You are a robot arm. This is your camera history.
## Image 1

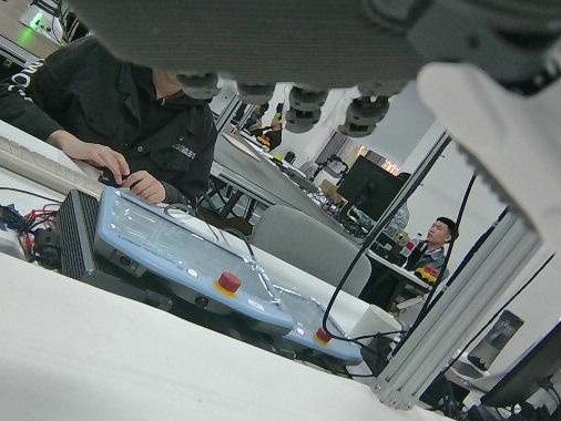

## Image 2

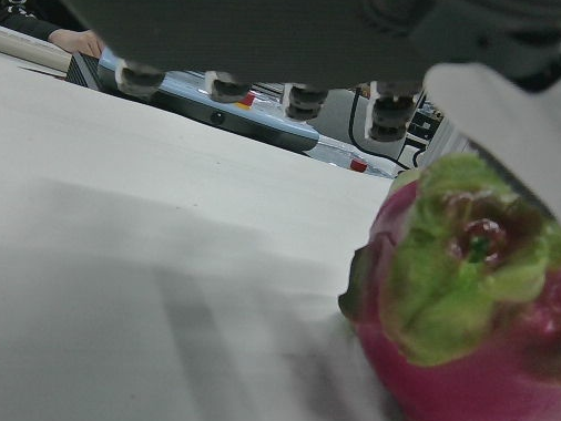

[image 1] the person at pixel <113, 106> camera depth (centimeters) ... 124.8
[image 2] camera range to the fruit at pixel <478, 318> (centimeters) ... 15.7
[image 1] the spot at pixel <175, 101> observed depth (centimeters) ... 133.1
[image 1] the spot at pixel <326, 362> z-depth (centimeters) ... 89.3
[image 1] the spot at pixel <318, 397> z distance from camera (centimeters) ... 60.5
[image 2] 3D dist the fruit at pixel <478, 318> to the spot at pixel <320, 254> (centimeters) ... 18.9
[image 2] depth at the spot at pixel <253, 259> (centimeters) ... 29.1
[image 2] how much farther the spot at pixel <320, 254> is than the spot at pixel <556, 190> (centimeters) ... 25.8
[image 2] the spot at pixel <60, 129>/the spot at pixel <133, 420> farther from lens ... spot at pixel <60, 129>
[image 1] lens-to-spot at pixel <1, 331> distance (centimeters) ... 36.7
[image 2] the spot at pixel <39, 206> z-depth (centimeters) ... 24.4
